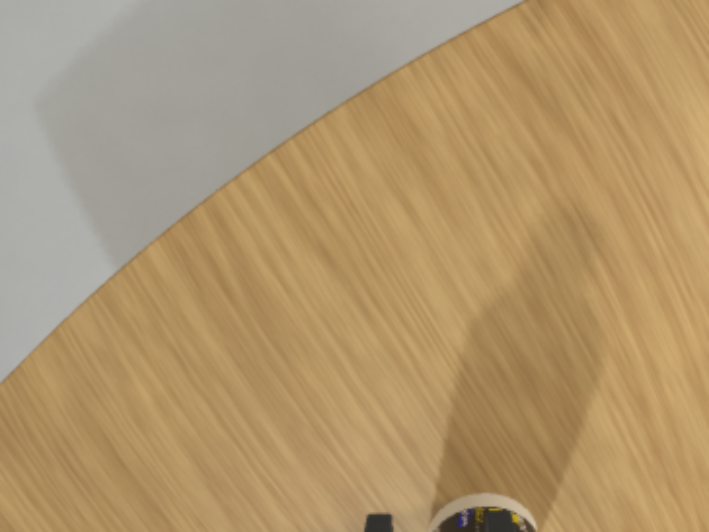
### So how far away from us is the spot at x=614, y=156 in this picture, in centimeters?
That's 25.7 centimeters.

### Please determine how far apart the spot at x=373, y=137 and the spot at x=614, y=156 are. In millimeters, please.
Looks like 127 millimeters.

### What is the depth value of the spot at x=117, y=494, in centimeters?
Roughly 33.8 centimeters.

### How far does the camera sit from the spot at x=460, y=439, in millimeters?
Estimated at 290 millimeters.

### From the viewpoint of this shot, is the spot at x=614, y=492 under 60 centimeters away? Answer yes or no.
Yes

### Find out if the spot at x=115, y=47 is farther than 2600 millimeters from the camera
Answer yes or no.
No

